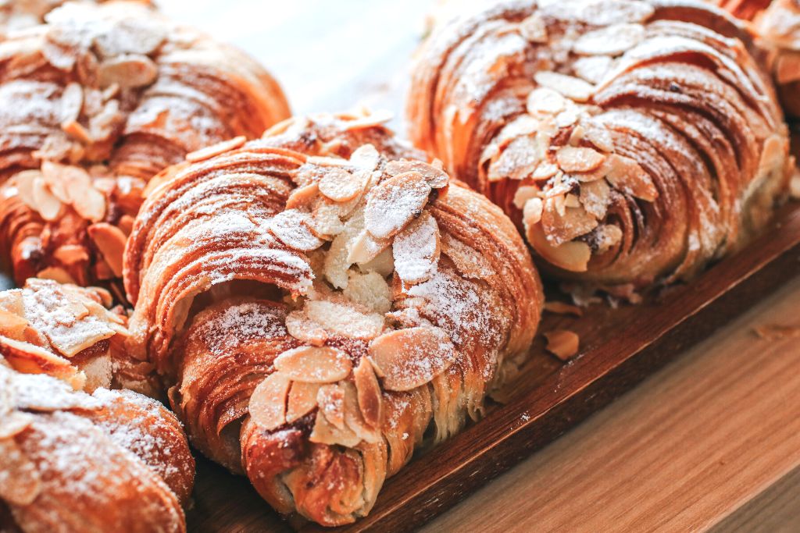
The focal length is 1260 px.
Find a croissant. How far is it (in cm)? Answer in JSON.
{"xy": [326, 307], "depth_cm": 31.2}
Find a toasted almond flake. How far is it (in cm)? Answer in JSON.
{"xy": [411, 357], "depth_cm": 30.2}
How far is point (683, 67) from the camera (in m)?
0.364
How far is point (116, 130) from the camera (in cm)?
37.9
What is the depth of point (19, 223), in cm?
36.7
